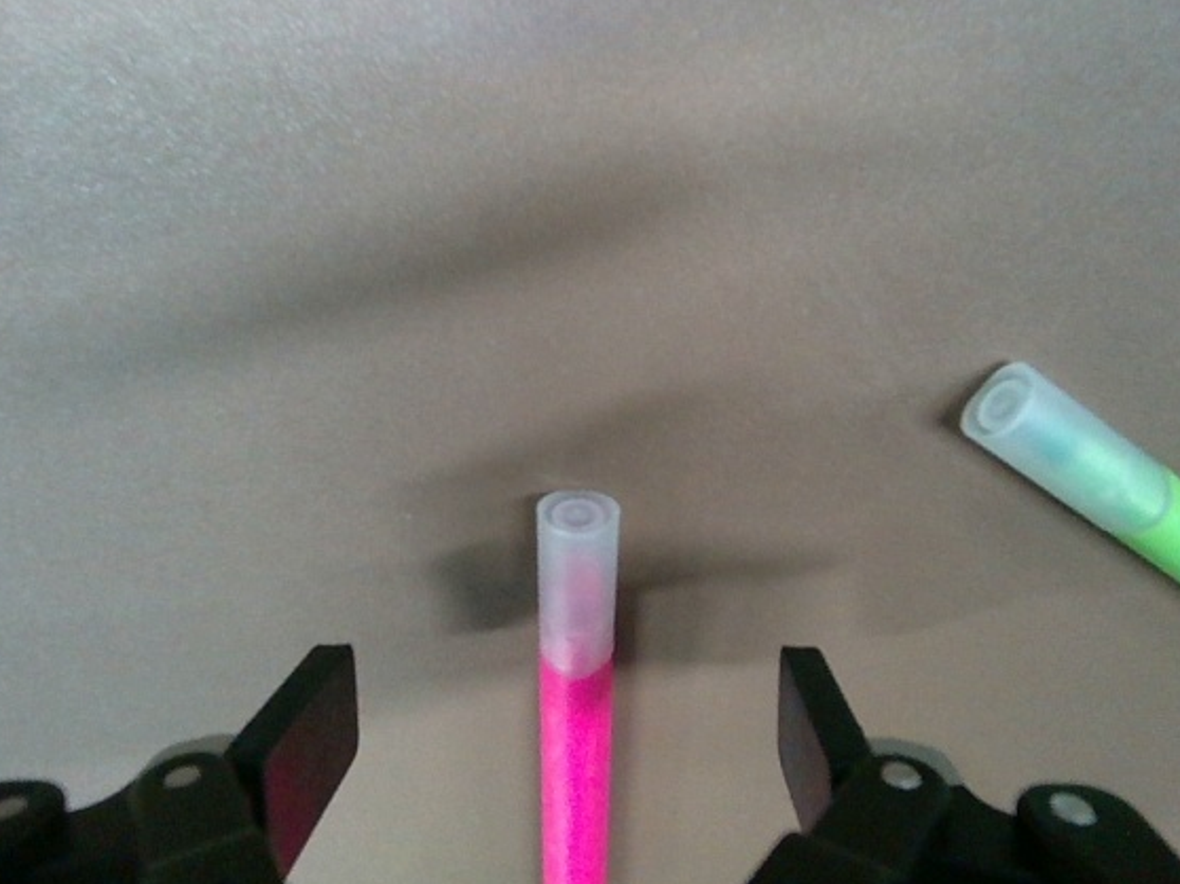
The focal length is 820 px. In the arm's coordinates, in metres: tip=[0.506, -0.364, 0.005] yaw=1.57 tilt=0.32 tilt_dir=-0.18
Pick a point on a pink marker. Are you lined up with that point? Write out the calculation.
Pink marker: pixel (578, 770)
Spot straight below the gripper: (567, 691)
Error right in the picture ≈ 0.001 m
Error up in the picture ≈ -0.024 m
Picture right, in the arm's axes = (cos(yaw), sin(yaw)) = (cos(1.57), sin(1.57)) = (0.001, 1.000)
Picture up, in the arm's axes = (-sin(yaw), cos(yaw)) = (-1.000, 0.001)
Move = error right * picture right + error up * picture up = 0.001 * (0.001, 1.000) + (-0.024) * (-1.000, 0.001) = (0.024, 0.001) m
Goal = tip + move = (0.506, -0.364) + (0.024, 0.001) = (0.530, -0.363) m
Length of the move = sqrt(0.024^2 + 0.001^2) = 0.024 m
Lined up (within 0.02 m)? 0.024 >= 0.02, so no
